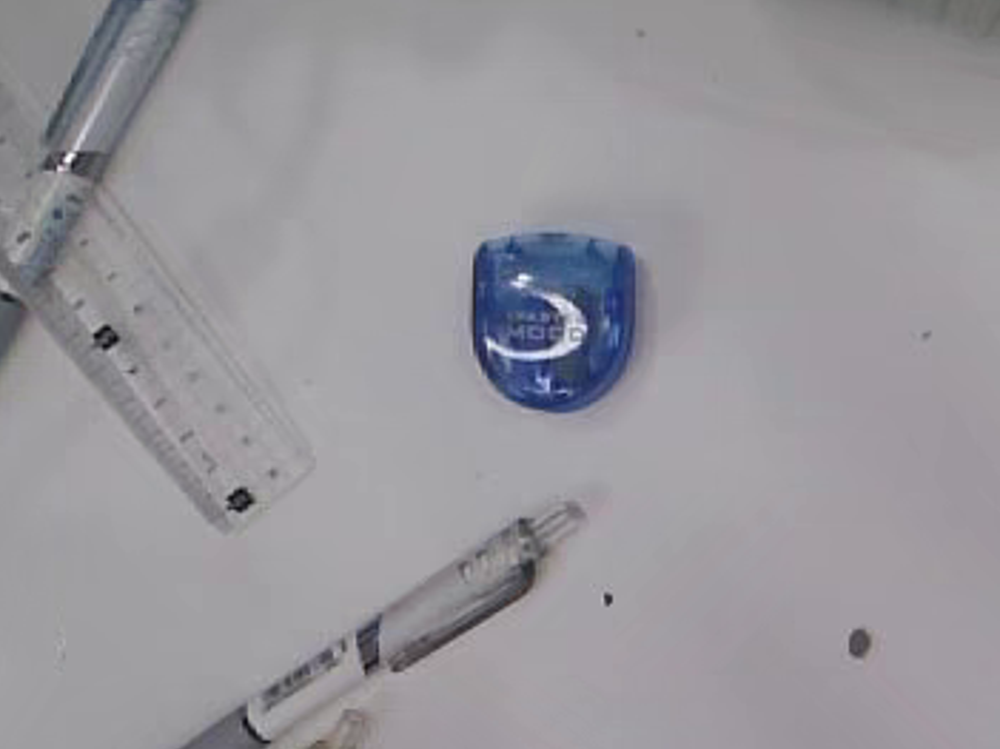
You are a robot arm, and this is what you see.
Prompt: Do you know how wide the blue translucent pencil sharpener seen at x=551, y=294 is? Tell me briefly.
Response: Something like 36 mm.

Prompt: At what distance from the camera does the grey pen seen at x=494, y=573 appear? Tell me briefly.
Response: The depth is 331 mm.

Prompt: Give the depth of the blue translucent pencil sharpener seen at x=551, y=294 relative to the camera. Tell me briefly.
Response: Its depth is about 314 mm.

